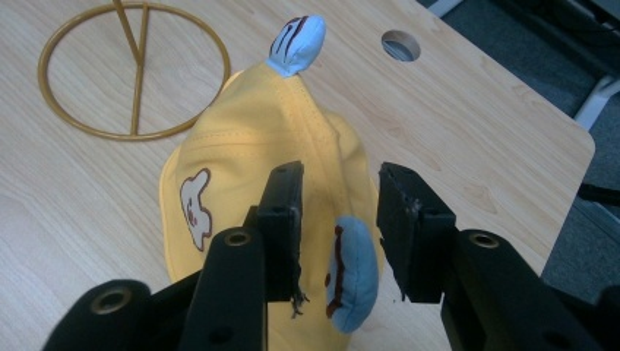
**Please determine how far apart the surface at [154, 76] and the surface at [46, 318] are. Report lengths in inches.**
about 8.1 in

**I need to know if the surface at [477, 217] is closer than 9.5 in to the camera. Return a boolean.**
false

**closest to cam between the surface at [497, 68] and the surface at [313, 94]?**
the surface at [313, 94]

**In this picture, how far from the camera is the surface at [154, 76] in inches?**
about 11.5 in

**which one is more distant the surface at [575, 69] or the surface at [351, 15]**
the surface at [575, 69]

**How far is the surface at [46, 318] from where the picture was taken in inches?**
about 8.1 in

